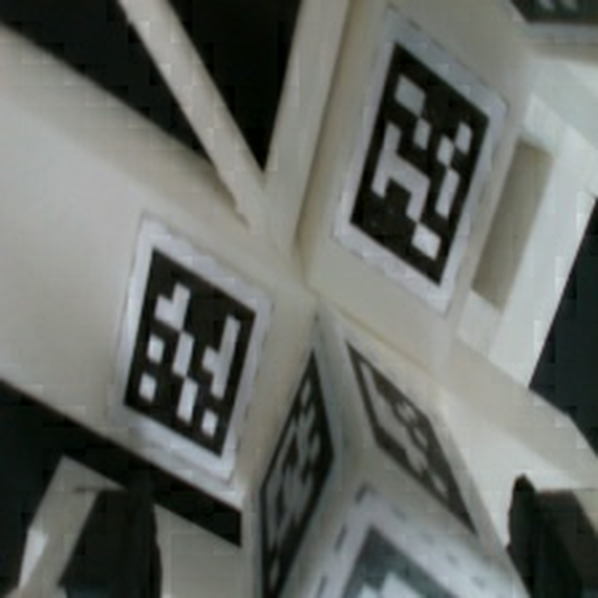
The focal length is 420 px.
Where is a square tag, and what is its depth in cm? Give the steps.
Position in the image: (420, 166)
Edges: (358, 146), (485, 178)
Apparent size = sqrt((485 - 358)^2 + (178 - 146)^2) = 131 px
True size ≈ 2.4 cm
Depth = focal length * true size / apparent size = 420 * 2.4 / 131 = 7.7 cm
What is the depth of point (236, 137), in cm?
8.4
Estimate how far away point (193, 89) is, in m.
0.080
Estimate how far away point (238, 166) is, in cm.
8.3
